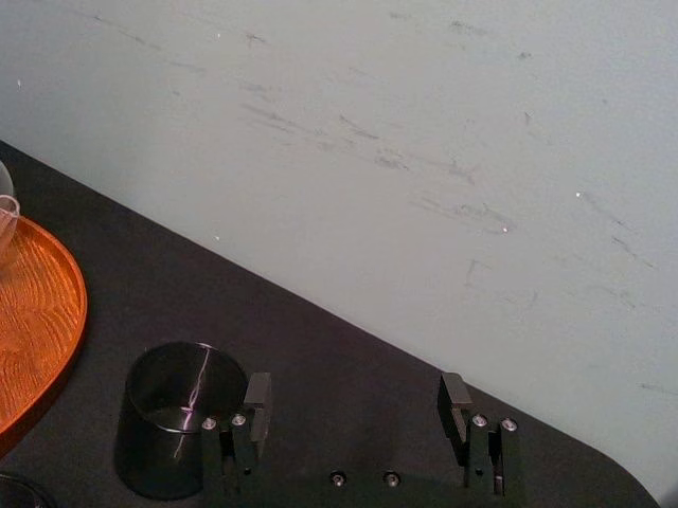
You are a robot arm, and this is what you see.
How far is the point at <55, 193> to the point at <626, 127> in mm? Leave out the unit.
545
whats closer to the camera the point at <55, 193> or the point at <626, 127>
point at <626, 127>
Compute the depth of the point at <146, 250> in camera coordinates. (Unit: mm) Leave out the unit.
418
What depth would a depth sensor at the camera report for the point at <220, 218> in mm? Leave out the unit.
445
